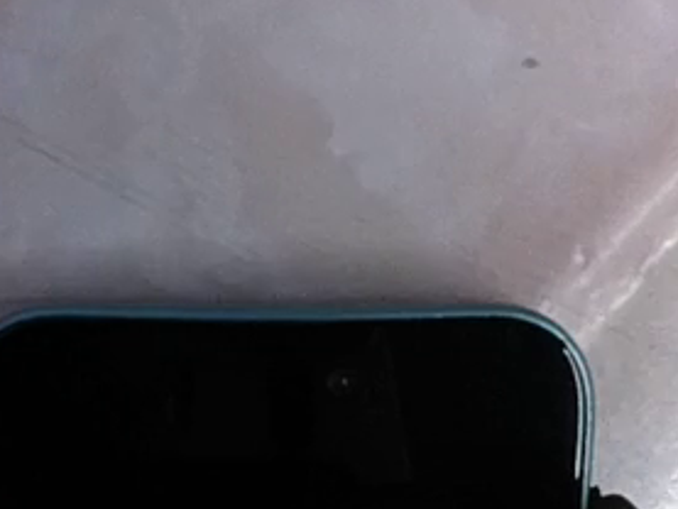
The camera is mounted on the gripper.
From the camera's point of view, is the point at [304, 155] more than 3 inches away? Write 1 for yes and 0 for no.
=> 1
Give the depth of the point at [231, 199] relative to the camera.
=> 4 inches
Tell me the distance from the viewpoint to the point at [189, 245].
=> 4 inches
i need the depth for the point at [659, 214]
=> 4 inches
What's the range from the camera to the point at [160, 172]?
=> 4 inches
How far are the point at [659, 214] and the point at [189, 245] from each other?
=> 2 inches
